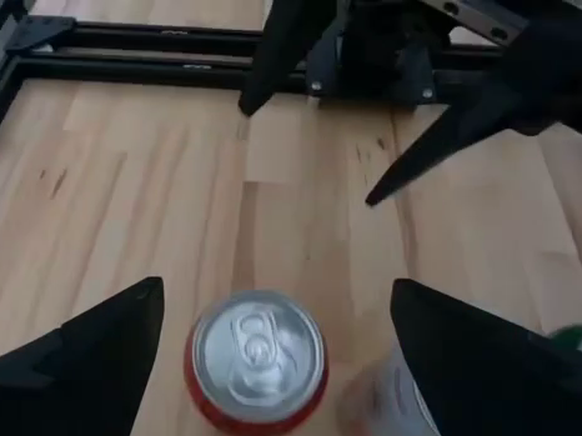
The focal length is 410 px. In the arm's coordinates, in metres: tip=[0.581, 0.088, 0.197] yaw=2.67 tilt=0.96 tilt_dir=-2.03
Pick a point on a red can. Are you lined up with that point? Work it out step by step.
Red can: pixel (255, 351)
Going straight down, the gripper lands at: (275, 371)
Error right in the image ≈ -0.009 m
Error up in the image ≈ 0.008 m
Image right, in the arm's axes = (cos(yaw), sin(yaw)) = (cos(2.67), sin(2.67)) = (-0.891, 0.454)
Image up, in the arm's axes = (-sin(yaw), cos(yaw)) = (-0.454, -0.891)
Move = error right × image right + error up × image up = -0.009 × (-0.891, 0.454) + 0.008 × (-0.454, -0.891) = (0.004, -0.011) m
Goal = tip + move = (0.581, 0.088) + (0.004, -0.011) = (0.585, 0.077) m
Length of the move = √(0.004² + (-0.011)²) = 0.012 m
Lined up (within 0.02 m)? 0.012 < 0.02, so yes
